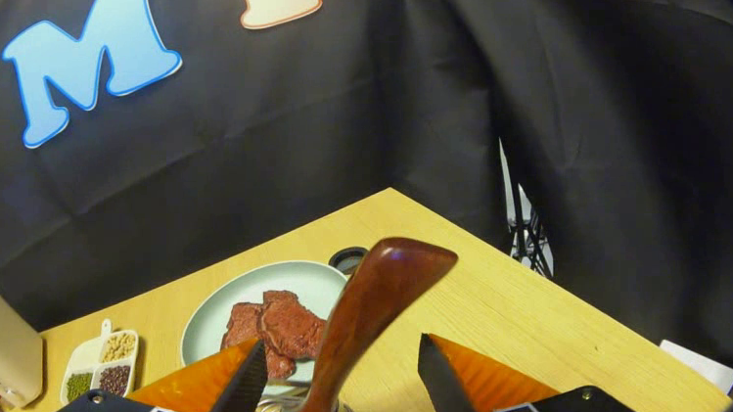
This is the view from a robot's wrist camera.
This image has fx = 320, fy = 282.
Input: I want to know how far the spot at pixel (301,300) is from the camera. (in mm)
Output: 325 mm
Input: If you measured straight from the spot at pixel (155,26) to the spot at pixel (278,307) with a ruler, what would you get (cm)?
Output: 56.8 cm
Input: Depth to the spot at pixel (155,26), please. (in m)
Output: 0.382 m
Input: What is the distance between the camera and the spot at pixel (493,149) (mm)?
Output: 630 mm
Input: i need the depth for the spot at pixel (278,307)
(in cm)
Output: 30.7 cm
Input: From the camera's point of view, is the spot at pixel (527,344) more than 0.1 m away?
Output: Yes
